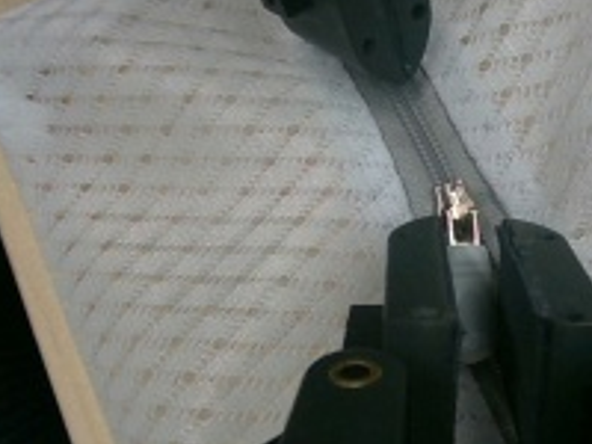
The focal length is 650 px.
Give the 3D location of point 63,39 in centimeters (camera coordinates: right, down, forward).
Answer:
(-4.6, -3.7, 14.3)

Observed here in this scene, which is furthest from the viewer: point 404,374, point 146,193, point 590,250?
point 146,193

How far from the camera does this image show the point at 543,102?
4.48 inches

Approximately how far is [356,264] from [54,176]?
62 millimetres

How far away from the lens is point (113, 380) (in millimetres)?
123

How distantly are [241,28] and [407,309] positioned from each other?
0.267ft

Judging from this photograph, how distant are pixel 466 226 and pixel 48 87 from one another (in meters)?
0.09

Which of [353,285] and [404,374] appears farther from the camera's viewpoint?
[353,285]

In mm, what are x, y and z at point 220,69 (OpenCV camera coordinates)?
(-14, -30, 132)

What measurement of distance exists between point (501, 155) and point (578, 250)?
0.072ft

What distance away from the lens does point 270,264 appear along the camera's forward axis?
121mm

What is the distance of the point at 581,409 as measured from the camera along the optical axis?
0.218 ft

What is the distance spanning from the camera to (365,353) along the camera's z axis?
0.233ft

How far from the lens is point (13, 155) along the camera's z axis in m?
0.14

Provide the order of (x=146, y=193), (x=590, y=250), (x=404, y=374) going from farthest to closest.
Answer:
(x=146, y=193)
(x=590, y=250)
(x=404, y=374)

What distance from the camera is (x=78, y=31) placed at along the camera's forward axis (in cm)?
14.3

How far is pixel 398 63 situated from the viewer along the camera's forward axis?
10.9 centimetres

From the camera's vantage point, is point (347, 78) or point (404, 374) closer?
point (404, 374)

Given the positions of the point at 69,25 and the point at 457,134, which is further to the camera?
the point at 69,25

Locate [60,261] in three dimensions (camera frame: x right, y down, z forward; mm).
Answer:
(-43, 8, 131)

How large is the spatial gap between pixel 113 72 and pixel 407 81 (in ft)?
0.20

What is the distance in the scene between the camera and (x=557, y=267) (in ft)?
0.25

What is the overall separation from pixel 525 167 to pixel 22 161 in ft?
0.32
